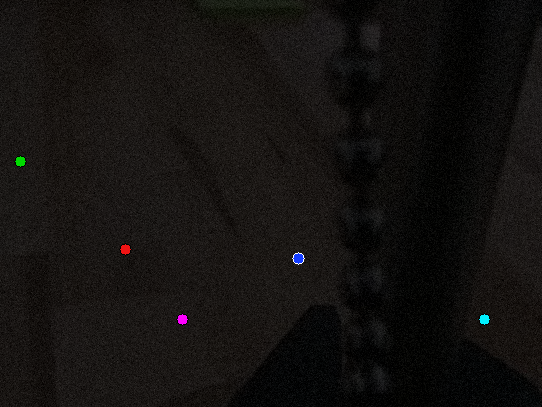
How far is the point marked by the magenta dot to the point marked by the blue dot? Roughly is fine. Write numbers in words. Five centimetres
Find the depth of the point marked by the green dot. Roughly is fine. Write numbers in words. Twenty-eight centimetres
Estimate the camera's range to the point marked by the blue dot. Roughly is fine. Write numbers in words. Twenty-five centimetres
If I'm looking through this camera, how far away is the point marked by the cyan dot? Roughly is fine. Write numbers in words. Twenty-two centimetres
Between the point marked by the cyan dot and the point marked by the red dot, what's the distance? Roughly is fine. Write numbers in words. Thirteen centimetres
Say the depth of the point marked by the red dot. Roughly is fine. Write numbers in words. Twenty-five centimetres
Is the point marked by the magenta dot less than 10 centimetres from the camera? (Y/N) N
